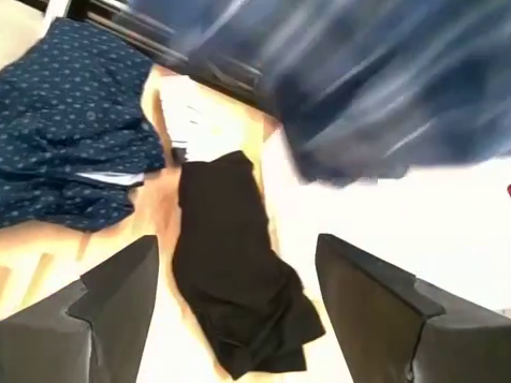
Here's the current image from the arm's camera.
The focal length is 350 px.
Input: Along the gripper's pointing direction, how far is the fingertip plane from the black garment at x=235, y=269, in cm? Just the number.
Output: 25.0
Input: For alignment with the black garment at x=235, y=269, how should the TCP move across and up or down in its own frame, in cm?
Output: right: 2.5, down: 16.9
